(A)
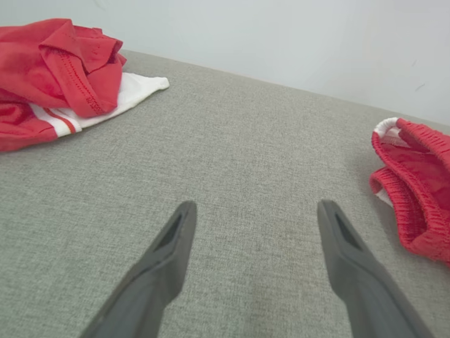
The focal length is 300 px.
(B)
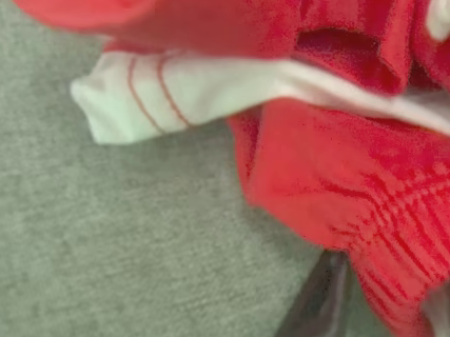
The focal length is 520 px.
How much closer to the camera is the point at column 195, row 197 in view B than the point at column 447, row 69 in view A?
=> 0.384 meters.
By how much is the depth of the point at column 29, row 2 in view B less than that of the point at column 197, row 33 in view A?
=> 0.431 meters.
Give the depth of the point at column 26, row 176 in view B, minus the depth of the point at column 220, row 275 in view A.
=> -0.046 meters.
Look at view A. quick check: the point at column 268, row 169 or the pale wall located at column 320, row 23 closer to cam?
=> The point at column 268, row 169.
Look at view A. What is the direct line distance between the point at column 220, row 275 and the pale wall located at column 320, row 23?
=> Roughly 0.476 meters.
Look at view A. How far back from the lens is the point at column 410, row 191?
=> Roughly 0.190 meters.
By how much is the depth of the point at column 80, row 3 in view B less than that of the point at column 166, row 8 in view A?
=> 0.422 meters.
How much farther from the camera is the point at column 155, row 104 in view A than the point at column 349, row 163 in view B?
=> 0.192 meters.
